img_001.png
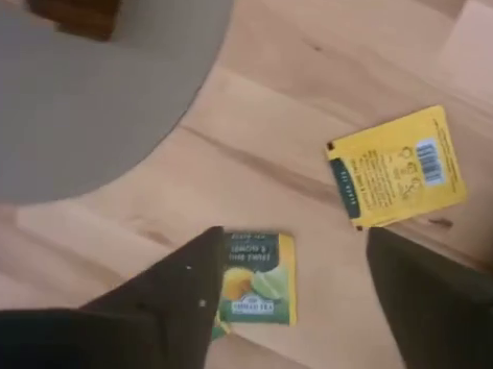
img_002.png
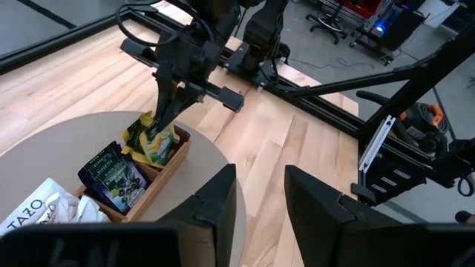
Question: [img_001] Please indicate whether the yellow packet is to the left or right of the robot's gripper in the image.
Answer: right

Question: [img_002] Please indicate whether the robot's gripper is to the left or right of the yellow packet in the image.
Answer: right

